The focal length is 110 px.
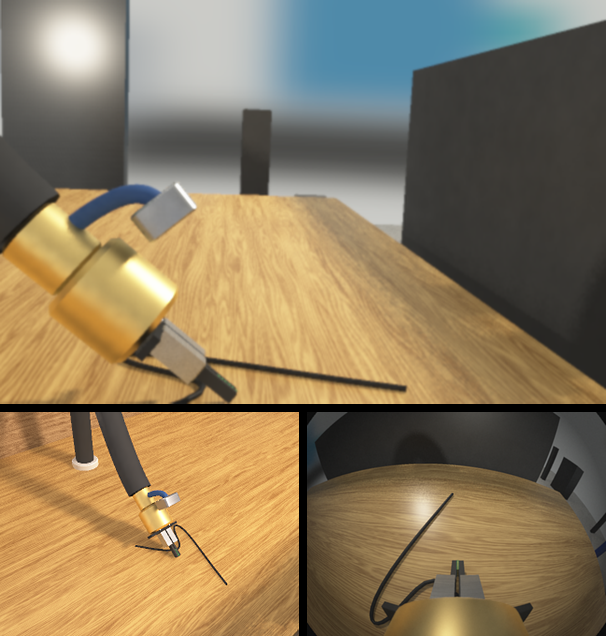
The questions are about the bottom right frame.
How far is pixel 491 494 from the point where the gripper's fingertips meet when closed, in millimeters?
168

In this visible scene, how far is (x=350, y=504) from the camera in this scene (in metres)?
0.178

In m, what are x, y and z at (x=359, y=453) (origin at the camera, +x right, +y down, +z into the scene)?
(-0.601, -0.434, 0.397)

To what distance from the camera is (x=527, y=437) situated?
1.094 feet

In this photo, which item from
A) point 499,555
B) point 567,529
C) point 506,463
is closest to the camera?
point 499,555

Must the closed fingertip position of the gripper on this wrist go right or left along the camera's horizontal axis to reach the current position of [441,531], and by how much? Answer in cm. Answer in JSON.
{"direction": "left", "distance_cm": 2.3}

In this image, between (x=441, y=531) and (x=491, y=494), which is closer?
(x=441, y=531)

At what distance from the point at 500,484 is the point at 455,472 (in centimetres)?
12.5

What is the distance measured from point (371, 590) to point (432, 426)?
1.881 feet

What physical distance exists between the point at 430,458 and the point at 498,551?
0.529 metres

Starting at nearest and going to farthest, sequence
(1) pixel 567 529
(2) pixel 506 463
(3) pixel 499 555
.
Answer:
(3) pixel 499 555 < (1) pixel 567 529 < (2) pixel 506 463

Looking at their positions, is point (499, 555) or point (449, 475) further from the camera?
point (449, 475)

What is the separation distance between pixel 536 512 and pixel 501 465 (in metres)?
0.387

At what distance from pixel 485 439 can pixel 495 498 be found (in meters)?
0.371

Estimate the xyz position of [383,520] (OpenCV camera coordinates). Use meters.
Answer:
(-0.122, -0.007, 0.158)

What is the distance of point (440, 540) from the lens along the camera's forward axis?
0.478ft

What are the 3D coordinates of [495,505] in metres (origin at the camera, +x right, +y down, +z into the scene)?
(0.075, -0.034, 0.201)

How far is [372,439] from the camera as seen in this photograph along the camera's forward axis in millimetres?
351

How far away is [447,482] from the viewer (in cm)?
24.0

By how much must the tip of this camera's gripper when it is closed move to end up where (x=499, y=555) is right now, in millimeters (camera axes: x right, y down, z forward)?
(56, -3, 16)

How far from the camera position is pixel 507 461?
454 mm

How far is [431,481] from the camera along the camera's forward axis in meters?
0.239

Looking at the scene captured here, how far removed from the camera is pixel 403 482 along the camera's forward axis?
235 mm

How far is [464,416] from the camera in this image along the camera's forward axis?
31.0cm

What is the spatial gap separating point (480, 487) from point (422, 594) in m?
0.231
